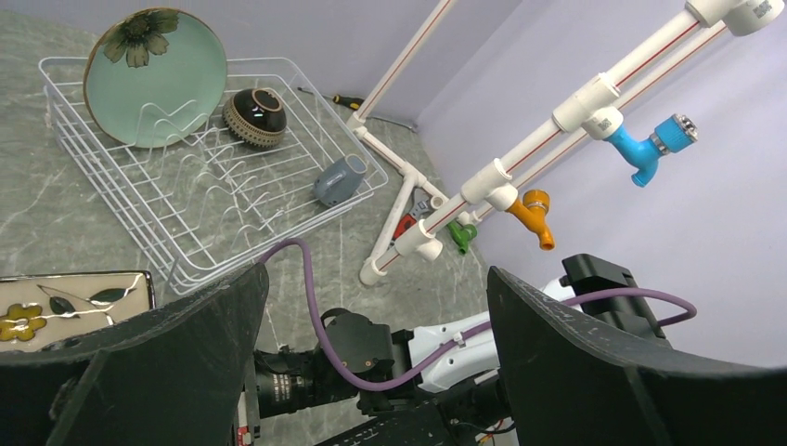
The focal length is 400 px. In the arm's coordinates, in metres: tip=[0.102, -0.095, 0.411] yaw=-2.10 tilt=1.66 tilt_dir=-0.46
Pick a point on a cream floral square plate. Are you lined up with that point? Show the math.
Cream floral square plate: at (58, 307)
Where the gripper would land if lowered vertically: below the picture
Gap right in the picture: about -0.131 m
Gap up in the picture: about 0.125 m
Picture right, in the arm's axes = (cos(yaw), sin(yaw)) = (cos(-2.10), sin(-2.10)) = (-0.505, -0.863)
Picture up, in the arm's axes = (-sin(yaw), cos(yaw)) = (0.863, -0.505)
Move = gap right * picture right + gap up * picture up = -0.131 * (-0.505, -0.863) + 0.125 * (0.863, -0.505) = (0.174, 0.050) m
Goal = tip + move = (0.102, -0.095) + (0.174, 0.050) = (0.276, -0.045) m
Distance to move = sqrt(0.174^2 + 0.050^2) = 0.181 m
Lined up (within 0.02 m)? 0.181 >= 0.02, so no
